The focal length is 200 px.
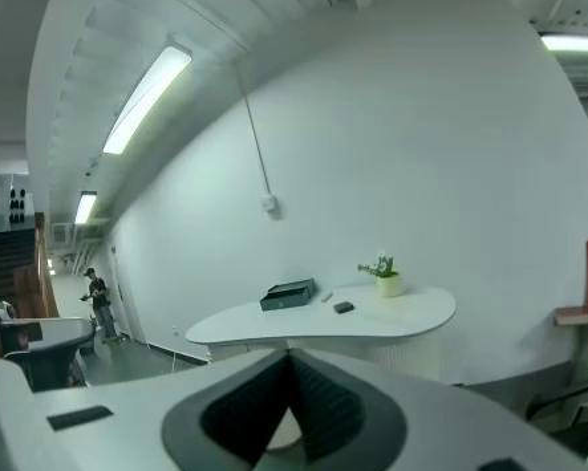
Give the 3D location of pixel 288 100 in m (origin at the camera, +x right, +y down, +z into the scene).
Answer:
(-0.030, -0.860, 1.155)

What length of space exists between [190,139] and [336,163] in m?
1.380

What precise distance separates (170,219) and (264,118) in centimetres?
134.4

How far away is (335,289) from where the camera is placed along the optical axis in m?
1.046

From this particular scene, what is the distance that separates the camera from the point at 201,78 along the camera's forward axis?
55.81 inches

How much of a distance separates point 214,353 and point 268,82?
5.439 ft

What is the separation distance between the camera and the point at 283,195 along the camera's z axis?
1.211 metres

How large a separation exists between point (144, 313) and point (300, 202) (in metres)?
2.958

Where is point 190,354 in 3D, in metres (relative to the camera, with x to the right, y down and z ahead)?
(-1.184, 1.349, 1.895)

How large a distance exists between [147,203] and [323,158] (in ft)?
7.014

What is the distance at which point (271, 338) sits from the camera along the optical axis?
24.94 inches

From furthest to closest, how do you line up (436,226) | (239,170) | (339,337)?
(239,170), (436,226), (339,337)

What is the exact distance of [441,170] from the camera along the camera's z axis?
0.814 metres

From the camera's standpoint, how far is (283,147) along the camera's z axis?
119.2 cm

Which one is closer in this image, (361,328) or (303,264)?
(361,328)

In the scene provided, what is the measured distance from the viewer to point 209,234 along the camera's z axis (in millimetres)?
1548

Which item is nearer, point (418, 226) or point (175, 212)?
point (418, 226)

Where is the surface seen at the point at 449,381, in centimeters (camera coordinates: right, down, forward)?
(86.4, 78.2, 77.5)

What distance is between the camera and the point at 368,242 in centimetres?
99.3

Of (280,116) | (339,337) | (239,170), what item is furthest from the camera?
(239,170)

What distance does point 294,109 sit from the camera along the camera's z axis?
114.2cm

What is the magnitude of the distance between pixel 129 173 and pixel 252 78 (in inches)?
91.54

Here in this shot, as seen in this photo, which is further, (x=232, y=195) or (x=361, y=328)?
(x=232, y=195)
